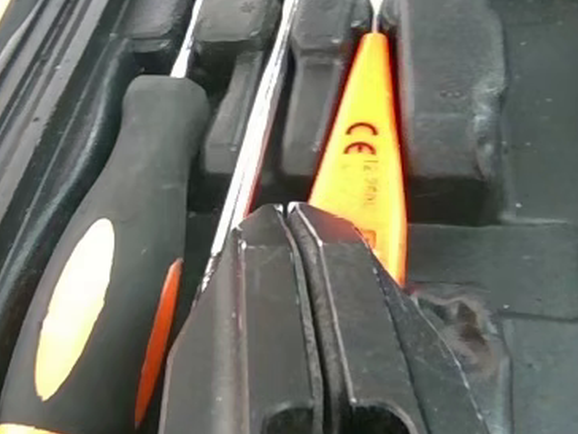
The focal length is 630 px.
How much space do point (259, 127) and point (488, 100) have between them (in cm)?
4.2

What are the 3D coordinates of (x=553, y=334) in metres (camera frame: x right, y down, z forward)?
(0.043, 0.019, 0.108)

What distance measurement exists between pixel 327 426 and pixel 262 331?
0.011 meters

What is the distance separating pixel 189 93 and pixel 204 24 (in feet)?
0.068

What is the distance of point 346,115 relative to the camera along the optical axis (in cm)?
11.9

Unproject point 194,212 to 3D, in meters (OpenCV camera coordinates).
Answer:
(-0.019, -0.001, 0.122)

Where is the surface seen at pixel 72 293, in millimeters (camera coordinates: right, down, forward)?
(-35, 12, 100)

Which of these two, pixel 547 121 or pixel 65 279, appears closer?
pixel 65 279

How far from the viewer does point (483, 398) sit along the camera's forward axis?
0.301 ft

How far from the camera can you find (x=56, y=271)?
0.340 ft

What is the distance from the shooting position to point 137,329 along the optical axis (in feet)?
0.328

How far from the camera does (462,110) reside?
0.378 ft

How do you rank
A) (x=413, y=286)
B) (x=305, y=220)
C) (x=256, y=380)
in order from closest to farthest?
(x=256, y=380) < (x=305, y=220) < (x=413, y=286)

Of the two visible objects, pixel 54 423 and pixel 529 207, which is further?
pixel 529 207

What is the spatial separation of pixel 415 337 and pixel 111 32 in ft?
0.345

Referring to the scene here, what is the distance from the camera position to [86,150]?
0.121m

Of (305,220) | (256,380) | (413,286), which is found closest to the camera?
(256,380)

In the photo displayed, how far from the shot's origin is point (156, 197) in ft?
0.370

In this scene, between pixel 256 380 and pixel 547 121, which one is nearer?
pixel 256 380

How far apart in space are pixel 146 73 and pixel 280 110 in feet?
0.112

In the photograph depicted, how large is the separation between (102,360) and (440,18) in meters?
0.091

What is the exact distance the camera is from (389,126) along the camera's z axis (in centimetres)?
11.6

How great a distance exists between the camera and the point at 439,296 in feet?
0.330
